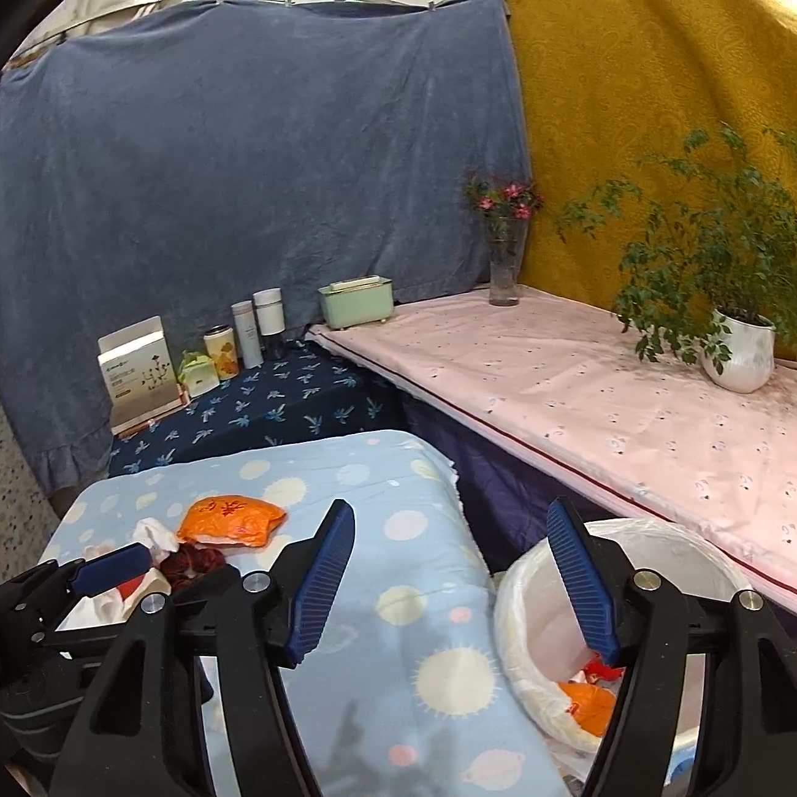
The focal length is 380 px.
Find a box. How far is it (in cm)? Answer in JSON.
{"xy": [351, 303], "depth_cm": 94.9}
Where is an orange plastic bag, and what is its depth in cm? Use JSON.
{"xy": [222, 518], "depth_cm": 36.7}
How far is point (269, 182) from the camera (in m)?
0.81
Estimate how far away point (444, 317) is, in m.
1.04
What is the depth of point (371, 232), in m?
1.04
